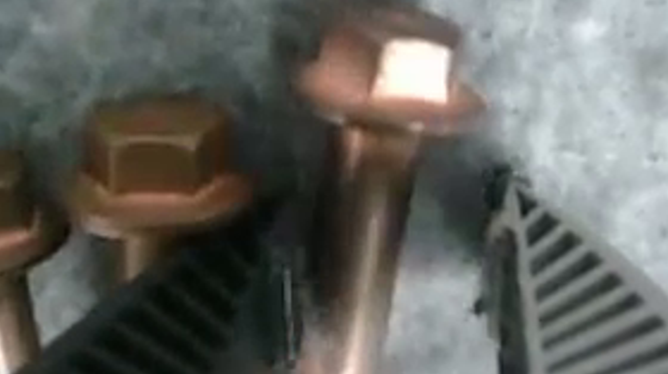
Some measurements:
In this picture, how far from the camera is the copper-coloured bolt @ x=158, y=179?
0.107 meters
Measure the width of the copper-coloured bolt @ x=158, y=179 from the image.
0.018 meters
